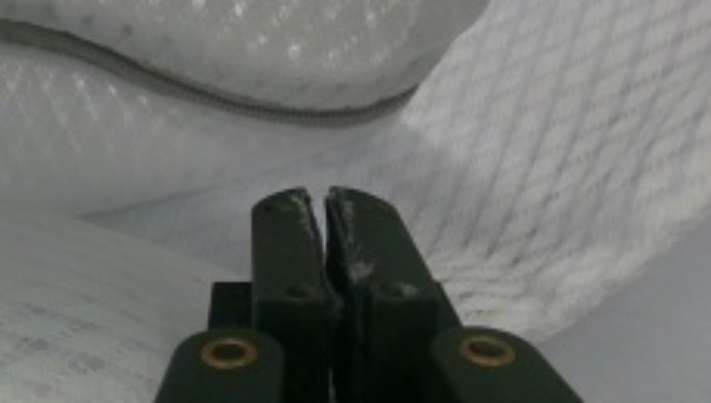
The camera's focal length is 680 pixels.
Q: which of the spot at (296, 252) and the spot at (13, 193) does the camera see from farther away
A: The spot at (13, 193)
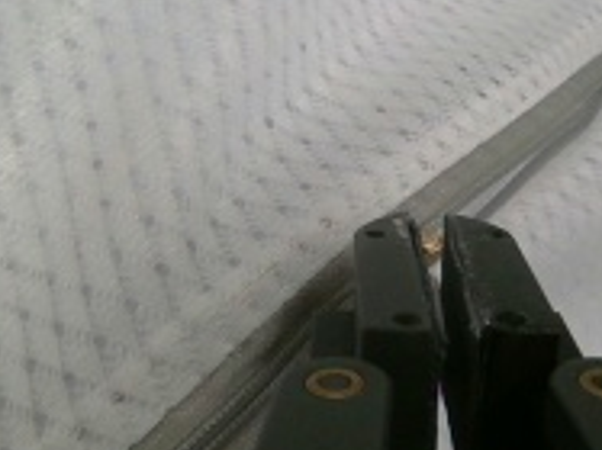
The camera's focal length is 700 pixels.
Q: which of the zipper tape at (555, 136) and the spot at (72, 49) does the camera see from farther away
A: The zipper tape at (555, 136)
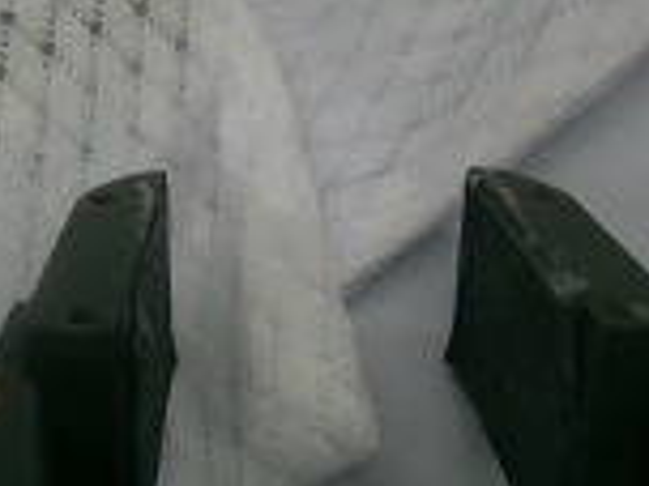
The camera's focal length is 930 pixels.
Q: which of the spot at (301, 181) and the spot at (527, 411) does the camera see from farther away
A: The spot at (301, 181)
